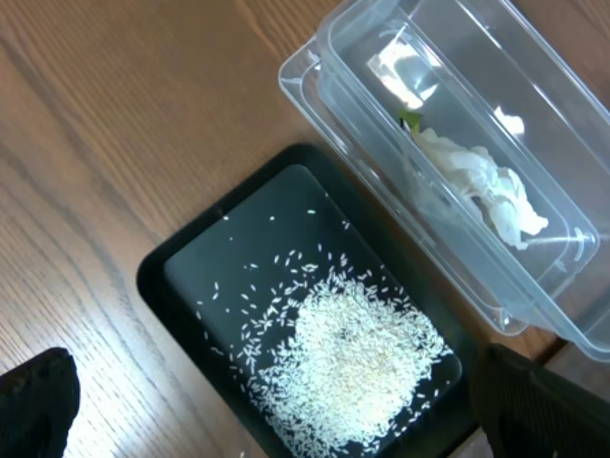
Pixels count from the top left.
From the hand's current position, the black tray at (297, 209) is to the right.
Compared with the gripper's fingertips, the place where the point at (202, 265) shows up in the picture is higher.
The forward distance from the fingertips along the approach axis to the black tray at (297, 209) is 29 cm.
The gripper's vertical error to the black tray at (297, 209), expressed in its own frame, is 10 cm down.
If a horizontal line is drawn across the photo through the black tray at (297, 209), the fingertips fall below it.
